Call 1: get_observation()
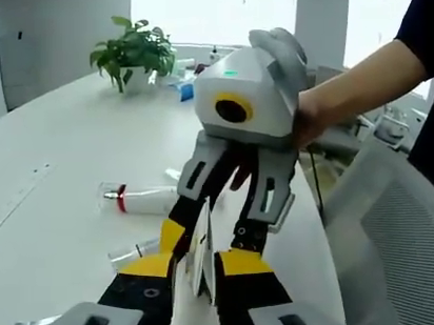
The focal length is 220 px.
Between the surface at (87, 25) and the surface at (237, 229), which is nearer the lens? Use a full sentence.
Depth-wise, of the surface at (237, 229) and the surface at (87, 25), the nearer is the surface at (237, 229).
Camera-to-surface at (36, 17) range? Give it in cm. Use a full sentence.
Along the camera's viewing axis, the surface at (36, 17) is 173.2 centimetres out.
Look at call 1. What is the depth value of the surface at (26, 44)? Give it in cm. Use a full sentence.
Measured from the camera, the surface at (26, 44) is 191.4 centimetres away.
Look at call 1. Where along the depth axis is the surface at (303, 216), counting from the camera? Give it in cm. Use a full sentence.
In camera coordinates, the surface at (303, 216) has a depth of 38.0 centimetres.
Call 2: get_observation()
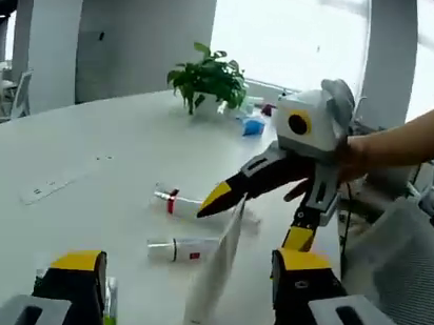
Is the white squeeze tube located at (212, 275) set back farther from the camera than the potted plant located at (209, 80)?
No
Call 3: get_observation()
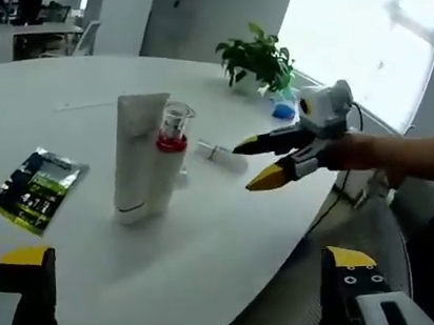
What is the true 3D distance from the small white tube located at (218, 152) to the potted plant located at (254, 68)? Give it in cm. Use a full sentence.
The distance of the small white tube located at (218, 152) from the potted plant located at (254, 68) is about 66.4 centimetres.
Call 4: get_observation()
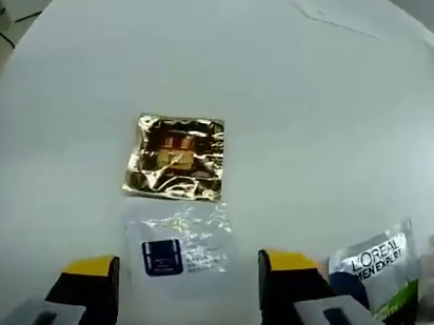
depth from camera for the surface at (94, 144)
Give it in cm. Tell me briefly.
The surface at (94, 144) sits 14.7 centimetres from the camera.
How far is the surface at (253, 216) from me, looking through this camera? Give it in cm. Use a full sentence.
The surface at (253, 216) appears at a camera distance of 14.1 centimetres.
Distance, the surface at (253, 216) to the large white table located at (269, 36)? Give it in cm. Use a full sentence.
A straight line from the surface at (253, 216) to the large white table located at (269, 36) would be 20.5 centimetres long.
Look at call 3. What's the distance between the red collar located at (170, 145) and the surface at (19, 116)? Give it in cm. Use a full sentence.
distance from the red collar located at (170, 145) to the surface at (19, 116) is roughly 43.2 centimetres
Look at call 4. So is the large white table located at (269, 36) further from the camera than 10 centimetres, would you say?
Yes
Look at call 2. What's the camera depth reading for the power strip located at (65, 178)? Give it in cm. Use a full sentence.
Measured from the camera, the power strip located at (65, 178) is 41.9 centimetres away.
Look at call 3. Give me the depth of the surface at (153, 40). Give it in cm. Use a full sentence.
The camera sees the surface at (153, 40) at a depth of 338.1 centimetres.
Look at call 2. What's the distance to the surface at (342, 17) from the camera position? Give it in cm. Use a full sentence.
The camera is separated from the surface at (342, 17) by 173.3 centimetres.
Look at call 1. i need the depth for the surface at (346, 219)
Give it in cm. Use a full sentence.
The surface at (346, 219) appears at a camera distance of 35.0 centimetres.
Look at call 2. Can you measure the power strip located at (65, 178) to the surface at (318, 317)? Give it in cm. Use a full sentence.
Measured in 3D, the distance from the power strip located at (65, 178) to the surface at (318, 317) is 52.4 centimetres.
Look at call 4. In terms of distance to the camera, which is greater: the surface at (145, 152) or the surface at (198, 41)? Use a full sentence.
Of the surface at (145, 152) and the surface at (198, 41), the one farther from the camera is the surface at (198, 41).
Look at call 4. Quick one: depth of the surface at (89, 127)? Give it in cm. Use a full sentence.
In camera coordinates, the surface at (89, 127) has a depth of 15.2 centimetres.
